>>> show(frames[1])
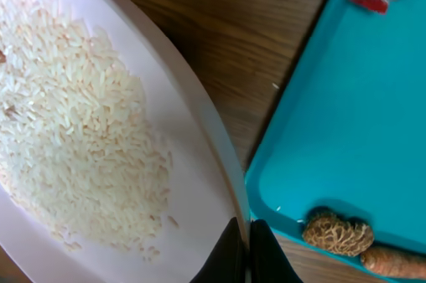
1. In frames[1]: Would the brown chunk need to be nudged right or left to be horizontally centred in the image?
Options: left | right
left
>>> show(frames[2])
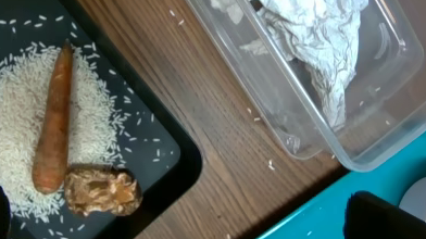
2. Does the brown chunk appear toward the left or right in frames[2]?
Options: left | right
left
